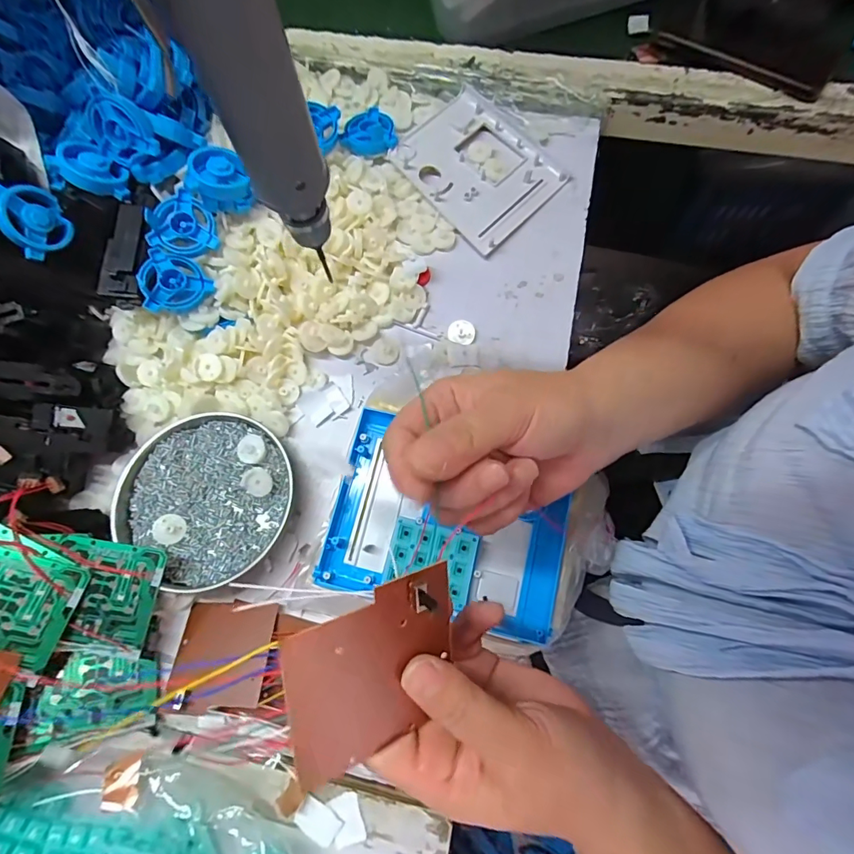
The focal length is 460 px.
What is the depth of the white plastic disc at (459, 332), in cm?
40.3
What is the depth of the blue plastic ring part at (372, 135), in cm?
44.9
